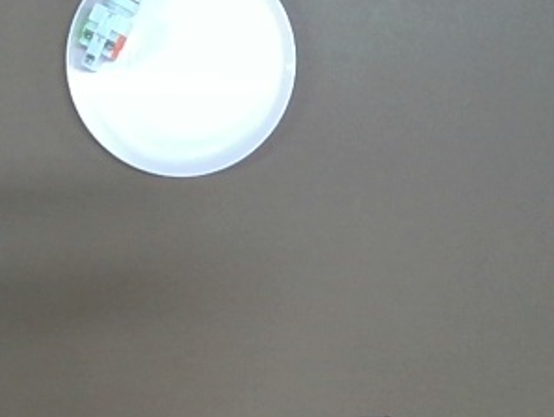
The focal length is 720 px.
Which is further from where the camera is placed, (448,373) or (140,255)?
(448,373)

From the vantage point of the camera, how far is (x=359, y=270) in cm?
63.0

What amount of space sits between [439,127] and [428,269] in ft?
0.40

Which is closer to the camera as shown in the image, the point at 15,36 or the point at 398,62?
the point at 15,36

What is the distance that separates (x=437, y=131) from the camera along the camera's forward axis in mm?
615

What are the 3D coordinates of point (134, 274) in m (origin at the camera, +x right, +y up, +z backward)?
(-0.122, -0.056, -0.610)

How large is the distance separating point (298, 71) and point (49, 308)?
29.2 centimetres

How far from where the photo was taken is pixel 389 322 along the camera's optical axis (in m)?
0.64

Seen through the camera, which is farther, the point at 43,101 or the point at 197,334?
the point at 197,334

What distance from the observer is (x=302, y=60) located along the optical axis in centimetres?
59.3

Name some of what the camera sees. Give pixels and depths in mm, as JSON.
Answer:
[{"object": "pink plate", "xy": [209, 107], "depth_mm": 588}]

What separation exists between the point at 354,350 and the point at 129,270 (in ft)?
0.68

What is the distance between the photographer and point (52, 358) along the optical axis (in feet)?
2.02

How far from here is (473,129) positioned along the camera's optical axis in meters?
0.62

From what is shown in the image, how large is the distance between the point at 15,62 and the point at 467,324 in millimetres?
444

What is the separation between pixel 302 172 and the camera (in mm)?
609

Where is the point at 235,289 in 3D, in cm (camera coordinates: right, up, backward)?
(-3.7, -6.9, -62.2)

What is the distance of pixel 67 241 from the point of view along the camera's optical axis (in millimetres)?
599
